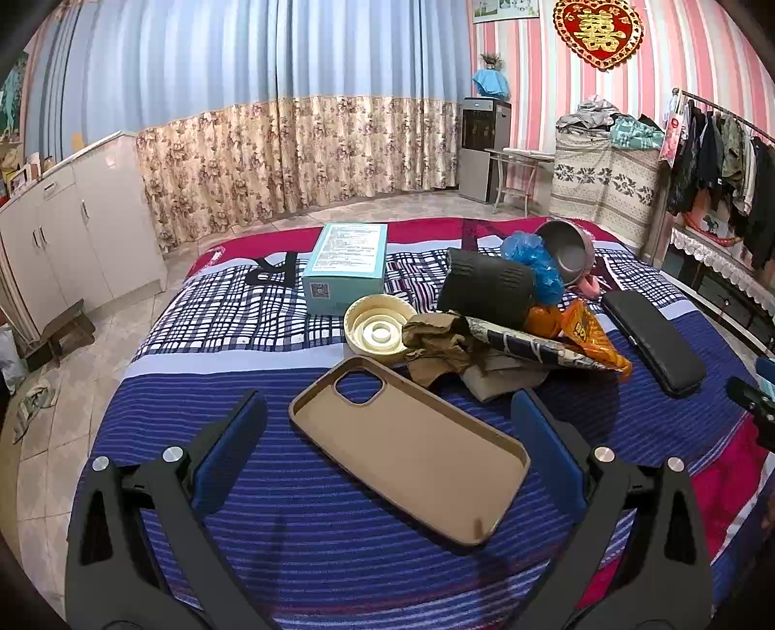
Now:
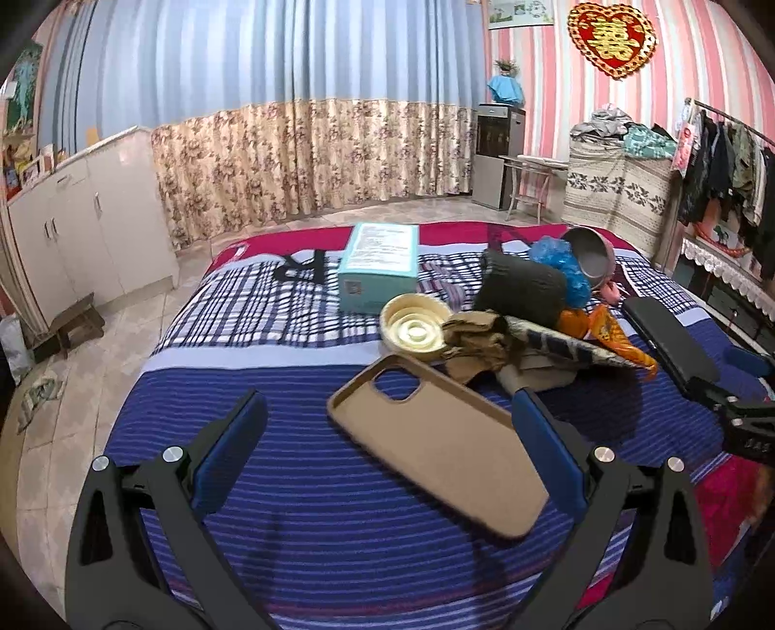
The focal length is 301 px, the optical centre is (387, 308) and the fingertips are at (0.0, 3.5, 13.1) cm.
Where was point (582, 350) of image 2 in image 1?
[547, 352]
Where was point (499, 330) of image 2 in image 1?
[459, 332]
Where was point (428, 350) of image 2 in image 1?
[392, 351]
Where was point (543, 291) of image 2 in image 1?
[511, 289]
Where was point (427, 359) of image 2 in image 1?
[390, 362]
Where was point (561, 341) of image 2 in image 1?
[524, 342]
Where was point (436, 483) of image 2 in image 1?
[394, 488]
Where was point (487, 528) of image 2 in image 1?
[445, 534]
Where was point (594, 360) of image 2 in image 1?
[560, 362]
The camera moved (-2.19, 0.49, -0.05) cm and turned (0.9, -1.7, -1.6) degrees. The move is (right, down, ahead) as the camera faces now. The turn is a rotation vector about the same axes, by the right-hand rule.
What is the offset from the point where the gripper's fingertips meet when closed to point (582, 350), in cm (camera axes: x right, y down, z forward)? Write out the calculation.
In image 1: (547, 352)
Lens distortion: too large to triangulate
Depth by eye ~ 15.6 cm
Right of the camera ~ 12.1 cm
Down from the camera ~ 2.6 cm
From the fingertips = (right, down, depth) - fingertips = (12.1, 2.6, 15.6) - (0.0, 3.5, 13.1) = (12.1, -0.9, 2.5) cm
Between the fingers? no
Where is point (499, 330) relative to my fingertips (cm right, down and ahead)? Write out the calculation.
In image 1: (459, 332)
Lens distortion: too large to triangulate
Depth by eye ~ 19.0 cm
Right of the camera ~ 7.4 cm
Down from the camera ~ 1.5 cm
From the fingertips = (right, down, depth) - fingertips = (7.4, 1.5, 19.0) - (0.0, 3.5, 13.1) = (7.4, -2.0, 5.9) cm
Between the fingers? no
